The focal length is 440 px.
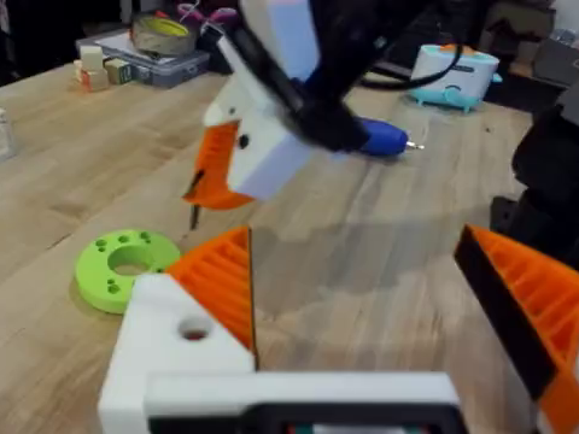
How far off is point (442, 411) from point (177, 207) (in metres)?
0.395

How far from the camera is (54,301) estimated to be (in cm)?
33.6

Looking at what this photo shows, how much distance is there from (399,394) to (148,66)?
2.286 feet

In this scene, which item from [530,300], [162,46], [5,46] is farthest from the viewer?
[5,46]

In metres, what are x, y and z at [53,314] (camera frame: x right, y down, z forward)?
(-0.183, 0.076, 0.327)

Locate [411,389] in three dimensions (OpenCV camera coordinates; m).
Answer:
(0.028, 0.040, 0.104)

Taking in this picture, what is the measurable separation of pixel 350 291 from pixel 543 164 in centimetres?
20.2

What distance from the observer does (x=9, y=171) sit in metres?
0.462

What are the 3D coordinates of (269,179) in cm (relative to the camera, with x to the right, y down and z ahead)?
(-1.3, -2.4, 27.6)

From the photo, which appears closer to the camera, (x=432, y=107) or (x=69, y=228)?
(x=69, y=228)

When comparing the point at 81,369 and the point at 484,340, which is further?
the point at 484,340

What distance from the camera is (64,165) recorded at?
487 millimetres

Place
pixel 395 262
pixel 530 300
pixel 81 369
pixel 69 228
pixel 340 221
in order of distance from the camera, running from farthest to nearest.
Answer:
pixel 340 221 → pixel 395 262 → pixel 69 228 → pixel 81 369 → pixel 530 300

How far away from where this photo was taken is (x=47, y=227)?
15.84 inches

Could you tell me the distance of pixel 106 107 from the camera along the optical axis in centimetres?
62.1

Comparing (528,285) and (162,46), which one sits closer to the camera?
(528,285)

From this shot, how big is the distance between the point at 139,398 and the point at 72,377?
224mm

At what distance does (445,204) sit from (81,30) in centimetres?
240.7

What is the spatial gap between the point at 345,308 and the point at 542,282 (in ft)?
0.752

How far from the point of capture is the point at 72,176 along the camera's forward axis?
1.559 ft

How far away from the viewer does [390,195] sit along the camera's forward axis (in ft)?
1.813

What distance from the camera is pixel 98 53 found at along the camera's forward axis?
634mm

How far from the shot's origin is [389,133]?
0.605 m
